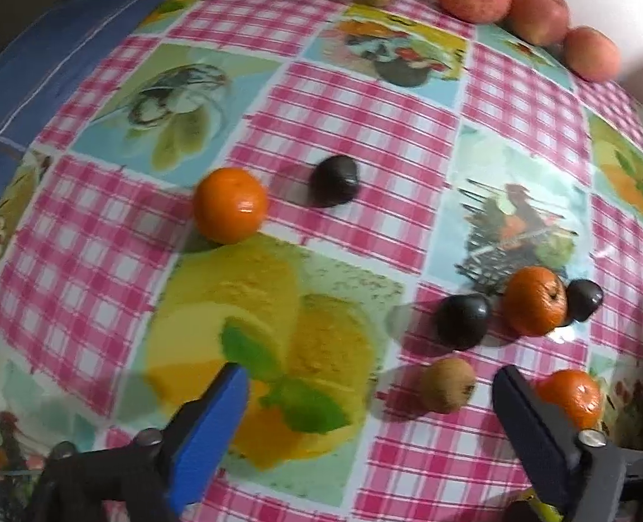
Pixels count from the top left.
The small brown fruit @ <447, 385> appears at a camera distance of 13.1 centimetres.
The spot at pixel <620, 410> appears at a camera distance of 14.8 centimetres.
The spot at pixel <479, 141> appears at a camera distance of 20.5 centimetres.
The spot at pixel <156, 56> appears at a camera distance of 21.5 centimetres.
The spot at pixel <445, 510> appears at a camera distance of 12.9 centimetres.
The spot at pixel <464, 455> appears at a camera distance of 14.0 centimetres.
